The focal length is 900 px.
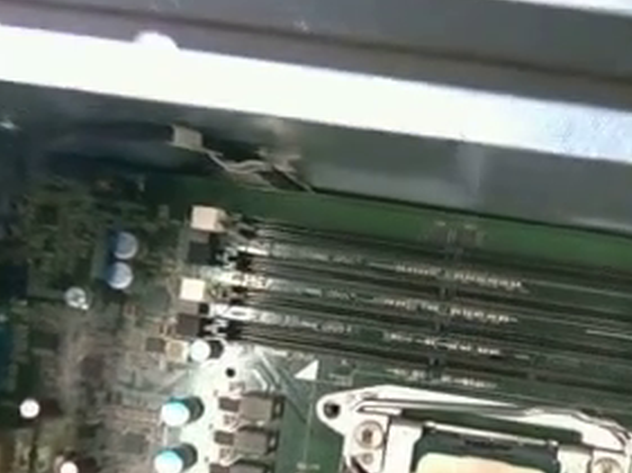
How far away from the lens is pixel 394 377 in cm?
26.3

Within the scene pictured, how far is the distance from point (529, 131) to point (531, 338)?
0.496 ft

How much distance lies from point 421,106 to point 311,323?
0.515 ft

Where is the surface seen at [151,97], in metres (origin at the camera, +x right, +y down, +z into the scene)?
(-0.022, -0.018, 0.125)

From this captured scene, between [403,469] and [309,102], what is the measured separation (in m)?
0.16

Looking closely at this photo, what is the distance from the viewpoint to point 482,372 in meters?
0.26

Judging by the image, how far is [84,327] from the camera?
281 mm

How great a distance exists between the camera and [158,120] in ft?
0.74

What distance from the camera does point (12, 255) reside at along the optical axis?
0.28m

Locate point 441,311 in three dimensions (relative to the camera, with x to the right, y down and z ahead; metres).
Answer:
(0.037, 0.022, 0.261)

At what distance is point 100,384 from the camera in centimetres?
27.9

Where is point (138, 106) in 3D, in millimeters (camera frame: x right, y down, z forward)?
(-40, -29, 216)

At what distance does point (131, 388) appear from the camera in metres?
0.28

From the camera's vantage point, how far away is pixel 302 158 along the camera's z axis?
0.24 m

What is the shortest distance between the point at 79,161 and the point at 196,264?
52mm

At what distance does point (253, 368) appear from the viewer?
0.27 m

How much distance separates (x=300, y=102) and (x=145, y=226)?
6.61 inches

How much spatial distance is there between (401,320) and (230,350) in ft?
0.17
